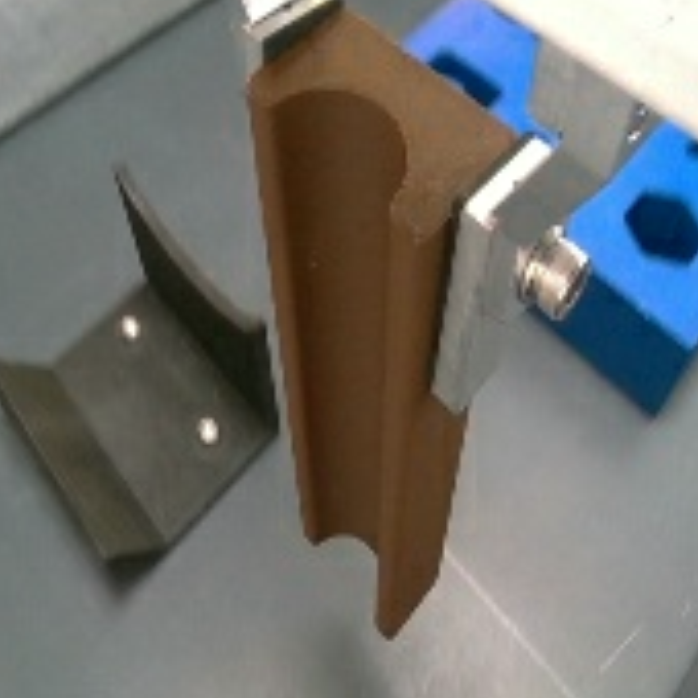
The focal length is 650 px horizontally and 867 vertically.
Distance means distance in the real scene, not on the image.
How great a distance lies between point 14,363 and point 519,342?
0.939ft

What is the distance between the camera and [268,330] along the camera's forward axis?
38.9 cm

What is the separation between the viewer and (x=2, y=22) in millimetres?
469

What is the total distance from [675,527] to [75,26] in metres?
0.481

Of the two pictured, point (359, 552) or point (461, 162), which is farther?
point (359, 552)

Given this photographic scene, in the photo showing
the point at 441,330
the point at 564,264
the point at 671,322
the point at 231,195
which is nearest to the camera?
the point at 564,264

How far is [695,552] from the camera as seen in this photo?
1.058 ft

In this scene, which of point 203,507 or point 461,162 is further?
point 203,507

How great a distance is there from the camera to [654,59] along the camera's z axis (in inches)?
2.85

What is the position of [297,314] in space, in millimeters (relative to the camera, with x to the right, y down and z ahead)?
(-14, -7, 170)

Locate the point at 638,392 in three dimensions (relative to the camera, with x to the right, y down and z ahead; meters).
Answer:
(0.159, 0.018, 0.357)

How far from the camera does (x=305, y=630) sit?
1.000 ft

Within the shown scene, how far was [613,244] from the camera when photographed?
0.350m

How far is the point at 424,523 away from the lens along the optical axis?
18.8 cm

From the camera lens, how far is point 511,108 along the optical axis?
0.402 meters

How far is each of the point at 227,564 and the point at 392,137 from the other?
23.2 cm

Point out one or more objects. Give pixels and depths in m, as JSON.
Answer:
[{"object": "dark fixture", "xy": [129, 392], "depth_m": 0.360}, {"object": "blue board", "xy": [663, 268], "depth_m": 0.341}]

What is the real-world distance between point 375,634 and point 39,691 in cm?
16.1
